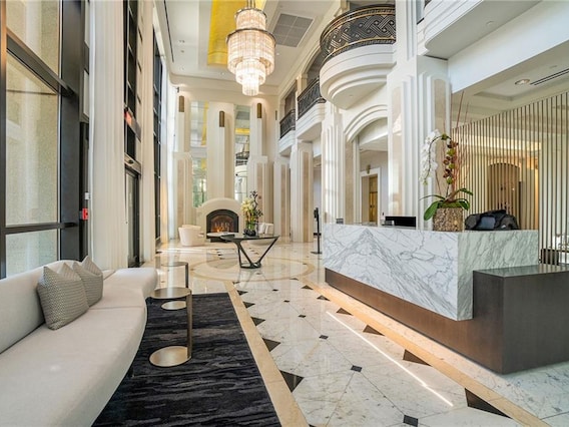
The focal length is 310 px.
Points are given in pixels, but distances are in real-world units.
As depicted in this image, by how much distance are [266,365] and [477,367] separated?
1.69 m

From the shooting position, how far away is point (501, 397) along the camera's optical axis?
2061 millimetres

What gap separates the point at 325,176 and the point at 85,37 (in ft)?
20.9

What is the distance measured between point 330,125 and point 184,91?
23.9 feet

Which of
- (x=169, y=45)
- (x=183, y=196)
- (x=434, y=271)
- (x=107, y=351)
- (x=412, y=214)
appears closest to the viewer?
(x=107, y=351)

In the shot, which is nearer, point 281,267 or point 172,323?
point 172,323

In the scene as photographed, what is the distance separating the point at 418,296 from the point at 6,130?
411 cm

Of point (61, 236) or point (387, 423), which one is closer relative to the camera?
point (387, 423)

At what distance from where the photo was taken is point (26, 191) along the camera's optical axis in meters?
3.12

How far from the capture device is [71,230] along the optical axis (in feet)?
12.6

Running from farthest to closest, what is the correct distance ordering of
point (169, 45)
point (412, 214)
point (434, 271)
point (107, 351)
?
point (169, 45) > point (412, 214) > point (434, 271) > point (107, 351)

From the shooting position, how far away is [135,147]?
22.2 ft

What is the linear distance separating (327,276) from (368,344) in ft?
7.81

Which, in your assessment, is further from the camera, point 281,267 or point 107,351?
point 281,267

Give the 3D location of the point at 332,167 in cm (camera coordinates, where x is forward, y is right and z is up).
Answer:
(862, 134, 128)

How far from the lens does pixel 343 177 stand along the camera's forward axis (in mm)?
8235

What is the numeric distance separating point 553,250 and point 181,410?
5245 mm

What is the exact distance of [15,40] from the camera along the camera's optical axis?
8.44 ft

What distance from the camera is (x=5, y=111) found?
2412 millimetres

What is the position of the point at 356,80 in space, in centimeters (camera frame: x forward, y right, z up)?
(625, 146, 271)

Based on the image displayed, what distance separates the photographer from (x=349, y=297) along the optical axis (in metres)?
4.47

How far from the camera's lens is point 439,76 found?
17.2ft

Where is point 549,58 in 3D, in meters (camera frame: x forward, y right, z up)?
(4.01, 3.45, 2.01)
